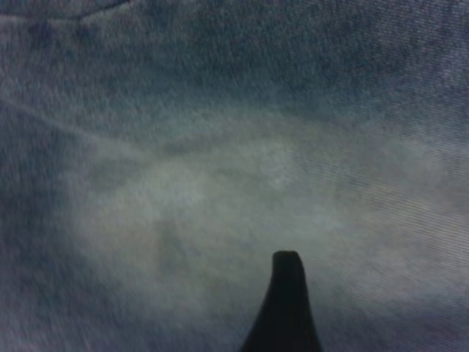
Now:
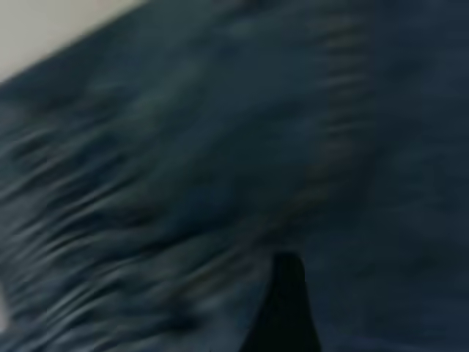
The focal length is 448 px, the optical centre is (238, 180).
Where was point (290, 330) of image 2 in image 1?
on the gripper
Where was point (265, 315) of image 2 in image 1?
on the gripper
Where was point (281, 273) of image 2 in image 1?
on the gripper
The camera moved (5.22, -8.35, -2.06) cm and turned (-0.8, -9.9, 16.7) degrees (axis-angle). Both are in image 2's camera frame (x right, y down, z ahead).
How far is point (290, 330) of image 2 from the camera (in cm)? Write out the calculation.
Match in image 1: it moves with the camera, so can't triangulate
Estimated depth ≈ 8.7 cm
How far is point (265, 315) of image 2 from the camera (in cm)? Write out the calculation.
Match in image 1: it moves with the camera, so can't triangulate
Estimated depth ≈ 9.3 cm
